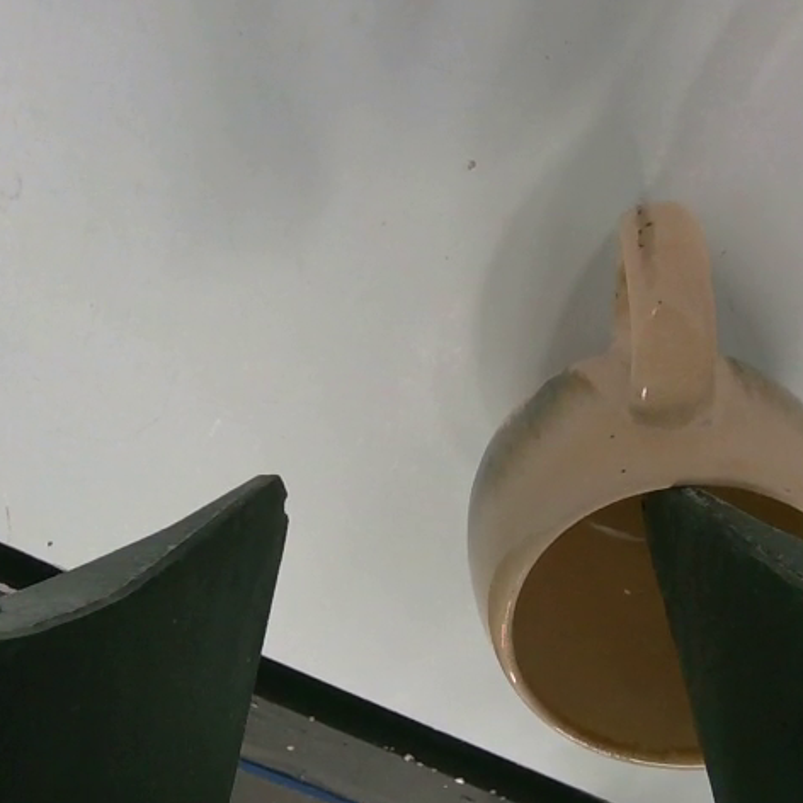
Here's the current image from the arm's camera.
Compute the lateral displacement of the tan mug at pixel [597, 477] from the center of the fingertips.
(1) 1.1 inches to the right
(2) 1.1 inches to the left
(1) 1.1 inches to the right
